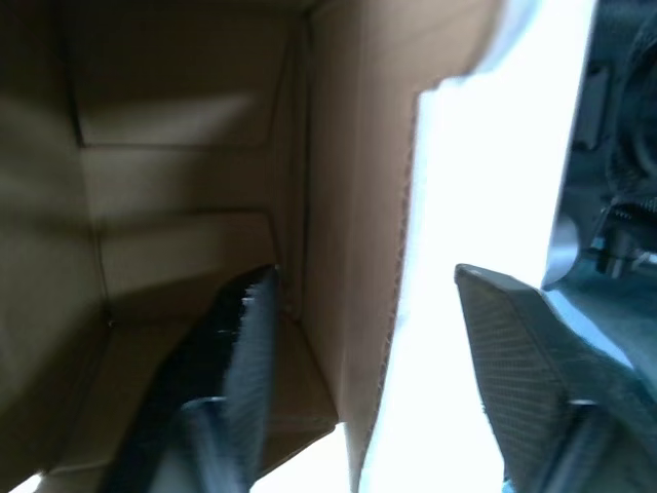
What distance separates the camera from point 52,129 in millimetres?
122

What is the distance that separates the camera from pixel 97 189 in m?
0.15

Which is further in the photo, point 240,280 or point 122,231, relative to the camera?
point 122,231

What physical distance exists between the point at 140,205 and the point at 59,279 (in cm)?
4.3

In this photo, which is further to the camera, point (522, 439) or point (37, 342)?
point (37, 342)

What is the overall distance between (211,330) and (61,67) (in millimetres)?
113

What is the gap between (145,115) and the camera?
0.457ft

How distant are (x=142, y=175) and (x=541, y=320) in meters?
0.14

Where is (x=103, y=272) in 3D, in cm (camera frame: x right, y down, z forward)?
(-8.7, 1.0, 15.4)

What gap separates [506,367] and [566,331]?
0.040ft

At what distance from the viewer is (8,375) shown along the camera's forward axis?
9.1cm

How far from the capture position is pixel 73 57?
12.9 cm

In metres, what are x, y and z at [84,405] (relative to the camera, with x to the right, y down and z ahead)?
(-0.073, 0.047, 0.119)

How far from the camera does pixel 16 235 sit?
0.10m

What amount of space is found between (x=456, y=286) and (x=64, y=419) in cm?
11.1

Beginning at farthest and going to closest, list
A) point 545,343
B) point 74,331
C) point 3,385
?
point 74,331
point 3,385
point 545,343

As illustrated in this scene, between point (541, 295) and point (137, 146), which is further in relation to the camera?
point (137, 146)

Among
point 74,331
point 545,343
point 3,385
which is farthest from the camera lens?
point 74,331

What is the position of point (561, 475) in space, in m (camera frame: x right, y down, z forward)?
(0.035, 0.035, 0.061)

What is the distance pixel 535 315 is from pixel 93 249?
0.476 feet

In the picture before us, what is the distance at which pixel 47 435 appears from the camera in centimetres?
10.3

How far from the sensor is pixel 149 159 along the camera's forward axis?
0.480 feet

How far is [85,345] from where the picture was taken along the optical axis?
13.2 cm
